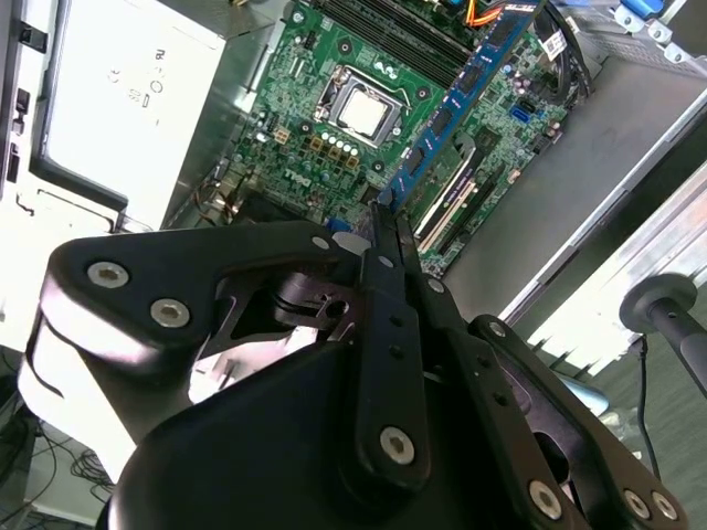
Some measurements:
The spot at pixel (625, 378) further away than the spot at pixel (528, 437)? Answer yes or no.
yes
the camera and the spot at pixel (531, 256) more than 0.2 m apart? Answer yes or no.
yes
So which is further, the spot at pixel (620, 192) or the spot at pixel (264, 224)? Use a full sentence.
Seen from the camera, of the spot at pixel (620, 192) and the spot at pixel (264, 224) the further one is the spot at pixel (620, 192).
